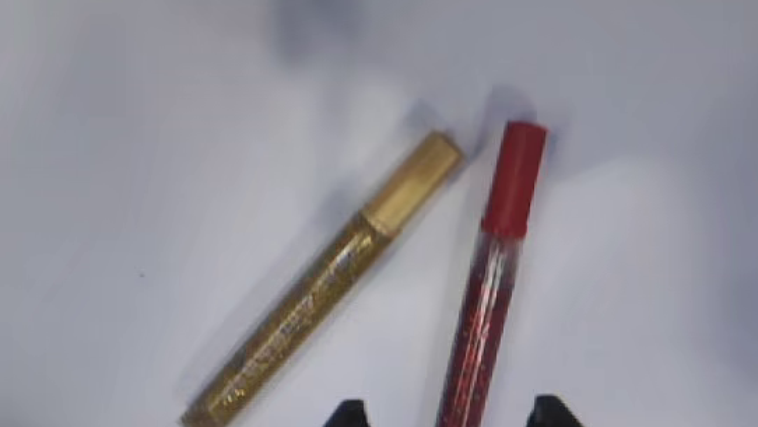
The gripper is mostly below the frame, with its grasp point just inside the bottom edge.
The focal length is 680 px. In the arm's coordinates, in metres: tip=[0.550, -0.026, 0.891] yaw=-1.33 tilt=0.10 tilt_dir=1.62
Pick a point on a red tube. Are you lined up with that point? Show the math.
Red tube: pixel (483, 312)
Spot straight below the gripper: (468, 234)
Gap right in the picture ~ 0.004 m
Gap up in the picture ~ -0.020 m
Picture right, in the arm's axes = (cos(yaw), sin(yaw)) = (cos(-1.33), sin(-1.33)) = (0.238, -0.971)
Picture up, in the arm's axes = (-sin(yaw), cos(yaw)) = (0.971, 0.238)
Move = gap right * picture right + gap up * picture up = 0.004 * (0.238, -0.971) + (-0.020) * (0.971, 0.238) = (-0.018, -0.009) m
Goal = tip + move = (0.550, -0.026) + (-0.018, -0.009) = (0.532, -0.035) m
Length of the move = sqrt((-0.018)**2 + (-0.009)**2) = 0.02012 m
Lined up (within 0.02 m)? 0.02012 >= 0.02, so no
